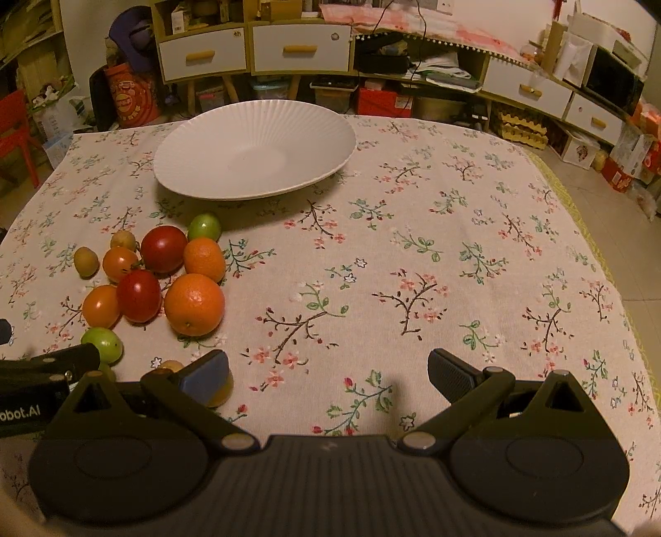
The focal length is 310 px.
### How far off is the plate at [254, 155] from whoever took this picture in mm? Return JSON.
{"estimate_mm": 321}

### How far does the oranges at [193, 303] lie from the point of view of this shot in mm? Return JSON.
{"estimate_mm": 177}

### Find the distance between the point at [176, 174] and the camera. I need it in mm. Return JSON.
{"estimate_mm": 257}

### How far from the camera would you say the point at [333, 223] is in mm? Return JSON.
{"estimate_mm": 264}

